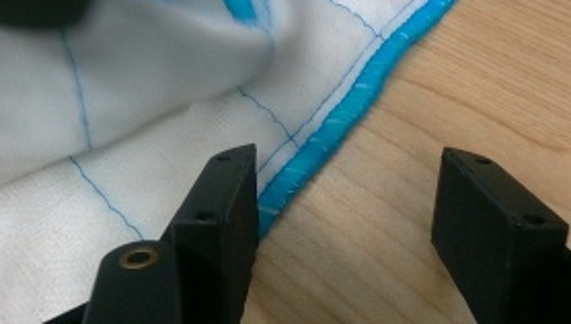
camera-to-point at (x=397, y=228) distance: 0.109 m
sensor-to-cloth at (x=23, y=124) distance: 0.115 m
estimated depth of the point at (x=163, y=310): 0.058 m
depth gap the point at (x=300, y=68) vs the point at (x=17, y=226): 0.020 m
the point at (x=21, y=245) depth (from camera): 0.112 m
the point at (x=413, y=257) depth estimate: 0.105 m
